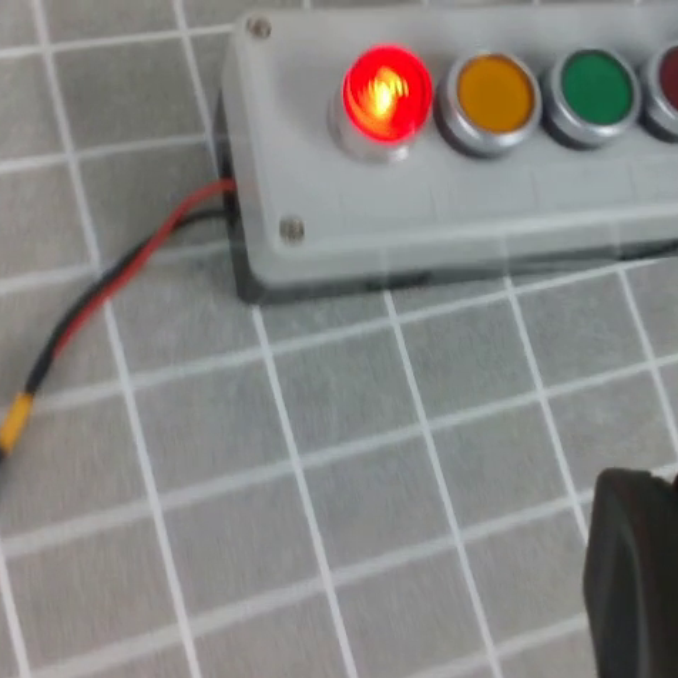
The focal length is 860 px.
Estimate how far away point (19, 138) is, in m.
0.291
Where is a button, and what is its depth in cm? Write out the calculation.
Pixel: (490, 103)
Opposite edges: (437, 104), (540, 104)
Span in the image = 540 - 437 = 103 px
Real span: about 2.9 cm
Depth = focal length * real span / span in the image = 860 * 2.9 / 103 = 24.2 cm
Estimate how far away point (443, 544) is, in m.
0.296
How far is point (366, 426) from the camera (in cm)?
29.8
